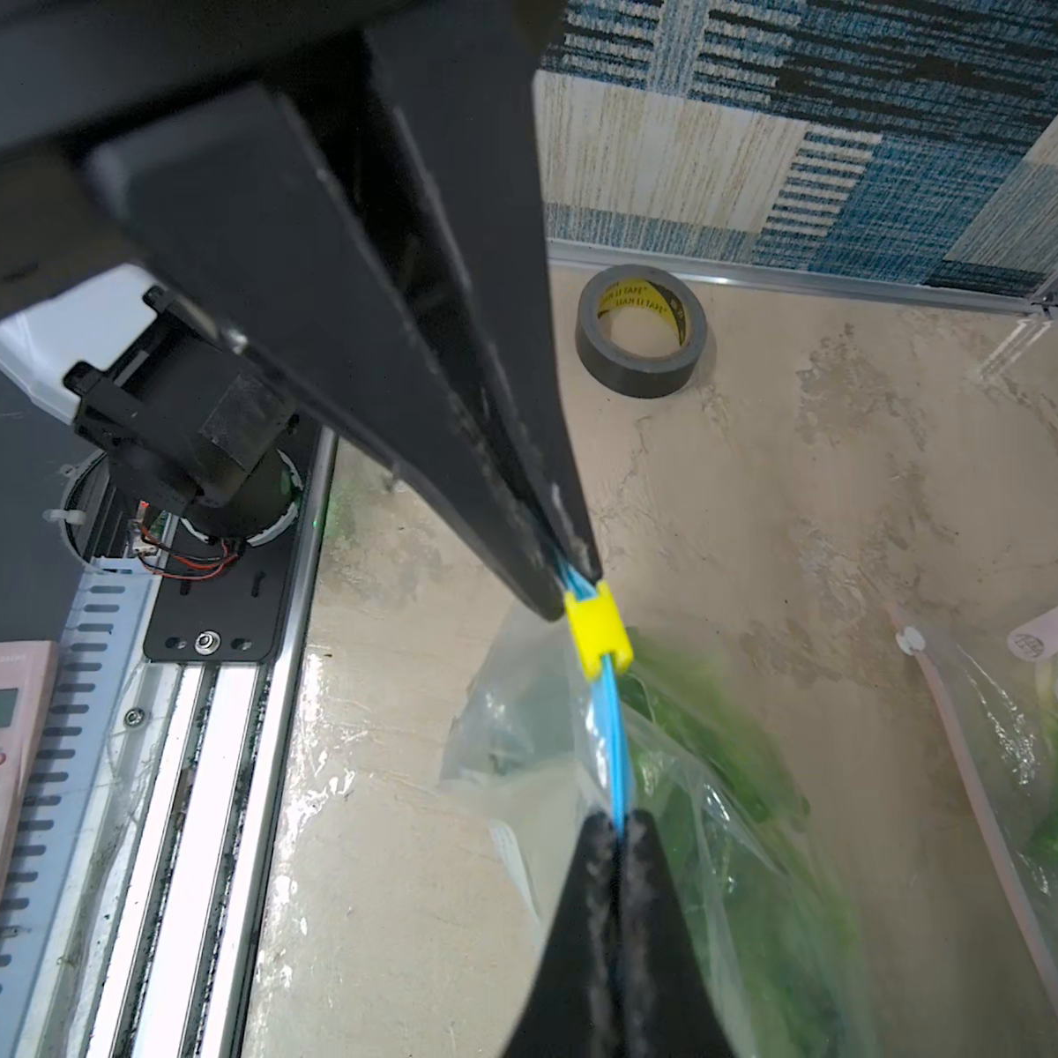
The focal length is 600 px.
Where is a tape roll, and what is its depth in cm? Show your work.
Position in the image: (633, 284)
Endpoints: (637, 396), (646, 266)
Size in pixels = √((646 − 637)² + (396 − 266)²) = 130 px
Actual size ≈ 11.1 cm
Depth = focal length × actual size ÷ size in pixels = 600 × 11.1 ÷ 130 = 51.2 cm
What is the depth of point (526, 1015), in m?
0.063
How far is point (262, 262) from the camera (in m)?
0.069
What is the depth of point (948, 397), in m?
0.550
